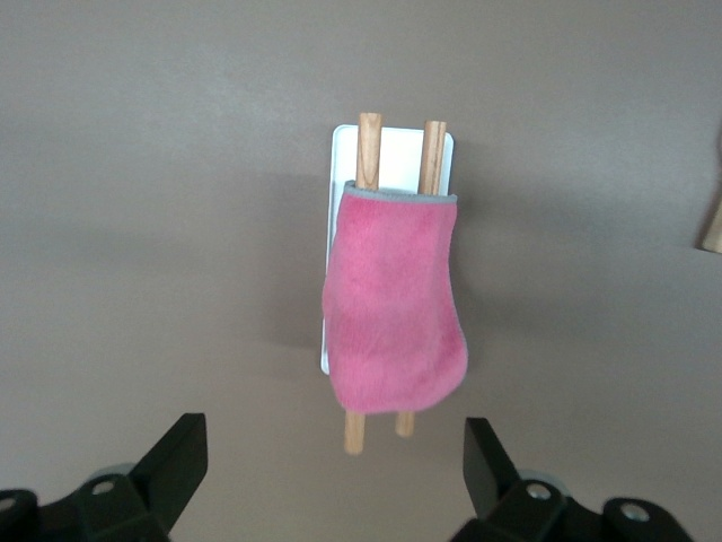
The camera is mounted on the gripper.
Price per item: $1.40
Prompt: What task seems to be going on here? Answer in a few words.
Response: Robot gripper handling tabletop items

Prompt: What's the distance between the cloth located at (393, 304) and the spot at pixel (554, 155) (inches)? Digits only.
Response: 8.6

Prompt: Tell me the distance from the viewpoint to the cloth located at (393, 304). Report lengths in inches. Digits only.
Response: 11.9

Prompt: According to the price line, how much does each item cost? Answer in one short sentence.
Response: Each item costs $1.40.

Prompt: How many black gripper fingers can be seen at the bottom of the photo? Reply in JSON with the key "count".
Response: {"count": 2}

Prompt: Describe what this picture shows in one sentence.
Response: A pink cloth with a grey edge lies over two wooden sticks and a white tray on a plain greyish surface, with two black gripper fingers at the bottom of the view.

